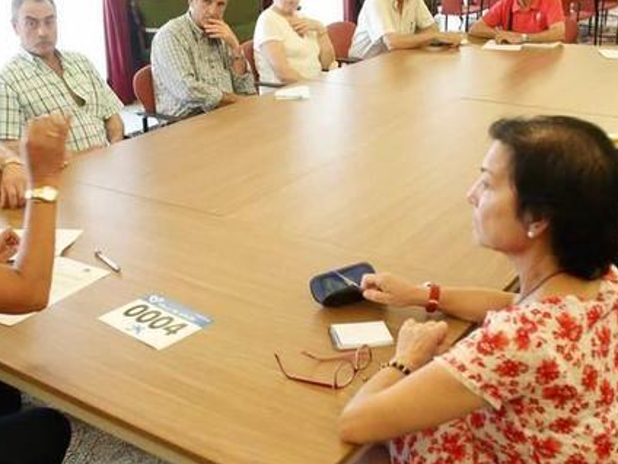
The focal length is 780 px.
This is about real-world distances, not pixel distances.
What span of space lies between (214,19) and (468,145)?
1.64m

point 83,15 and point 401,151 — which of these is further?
point 83,15

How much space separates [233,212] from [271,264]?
0.39m

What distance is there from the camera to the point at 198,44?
3.92 m

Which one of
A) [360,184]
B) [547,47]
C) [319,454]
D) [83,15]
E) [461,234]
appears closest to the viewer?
[319,454]

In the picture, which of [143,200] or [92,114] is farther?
[92,114]

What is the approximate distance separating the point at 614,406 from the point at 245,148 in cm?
187

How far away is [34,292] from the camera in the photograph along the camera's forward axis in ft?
4.89

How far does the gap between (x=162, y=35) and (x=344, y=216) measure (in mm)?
2072

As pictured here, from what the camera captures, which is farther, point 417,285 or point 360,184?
point 360,184

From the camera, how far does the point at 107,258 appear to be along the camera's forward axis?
1.89 m

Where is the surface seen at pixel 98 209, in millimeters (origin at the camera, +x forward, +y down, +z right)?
(2247, -66, -612)

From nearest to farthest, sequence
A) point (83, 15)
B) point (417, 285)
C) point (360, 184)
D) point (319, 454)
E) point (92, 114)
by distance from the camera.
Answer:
point (319, 454)
point (417, 285)
point (360, 184)
point (92, 114)
point (83, 15)

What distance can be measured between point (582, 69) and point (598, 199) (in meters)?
3.28

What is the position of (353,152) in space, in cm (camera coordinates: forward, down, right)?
(276, -28, 16)

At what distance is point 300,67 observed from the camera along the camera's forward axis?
4.60 metres

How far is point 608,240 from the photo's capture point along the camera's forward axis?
1.19 m

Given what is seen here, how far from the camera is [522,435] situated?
1208 millimetres

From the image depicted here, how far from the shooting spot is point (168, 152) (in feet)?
9.21

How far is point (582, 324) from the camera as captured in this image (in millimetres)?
1160

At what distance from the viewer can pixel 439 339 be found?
55.7 inches

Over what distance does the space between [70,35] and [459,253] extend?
5168 mm

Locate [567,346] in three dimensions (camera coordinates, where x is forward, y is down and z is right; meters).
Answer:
(1.14, 0.17, 0.38)
